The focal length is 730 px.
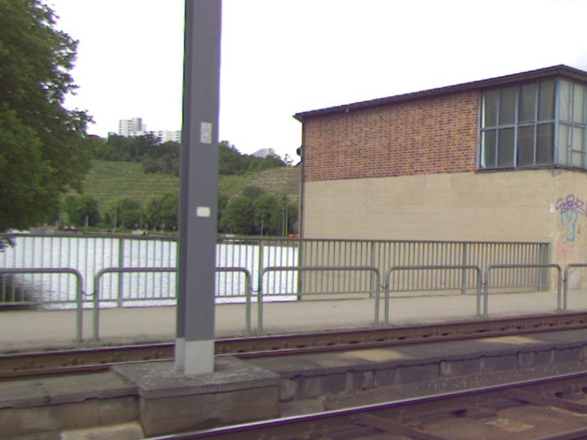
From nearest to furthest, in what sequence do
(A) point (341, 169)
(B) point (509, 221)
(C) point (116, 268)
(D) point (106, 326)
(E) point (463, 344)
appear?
(E) point (463, 344) < (C) point (116, 268) < (D) point (106, 326) < (B) point (509, 221) < (A) point (341, 169)

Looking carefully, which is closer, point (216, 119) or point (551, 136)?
point (216, 119)

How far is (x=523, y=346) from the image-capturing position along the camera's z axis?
7083 mm

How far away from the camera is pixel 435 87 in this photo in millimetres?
20951

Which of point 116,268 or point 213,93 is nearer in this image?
point 213,93

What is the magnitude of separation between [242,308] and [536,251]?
868cm

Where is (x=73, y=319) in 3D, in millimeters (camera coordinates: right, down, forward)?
(-3172, 1421, 11549)

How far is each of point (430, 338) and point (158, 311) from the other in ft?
18.2

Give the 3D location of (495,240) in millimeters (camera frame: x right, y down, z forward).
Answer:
(5521, 516, 19233)

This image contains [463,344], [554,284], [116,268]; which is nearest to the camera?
[463,344]

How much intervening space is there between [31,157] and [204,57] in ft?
151

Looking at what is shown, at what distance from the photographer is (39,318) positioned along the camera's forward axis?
1149 cm

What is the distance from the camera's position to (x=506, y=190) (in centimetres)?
1898

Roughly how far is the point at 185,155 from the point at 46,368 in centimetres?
310

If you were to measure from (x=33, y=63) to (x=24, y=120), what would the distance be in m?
7.26

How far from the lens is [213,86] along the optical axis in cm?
587

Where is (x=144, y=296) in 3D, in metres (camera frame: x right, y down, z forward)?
(-2.46, 1.26, 13.12)

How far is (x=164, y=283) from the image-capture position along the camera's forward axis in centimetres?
1327

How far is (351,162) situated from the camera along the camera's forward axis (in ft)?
82.1

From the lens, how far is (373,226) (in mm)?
23853

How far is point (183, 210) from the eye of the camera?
19.6ft

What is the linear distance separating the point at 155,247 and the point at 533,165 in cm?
1004
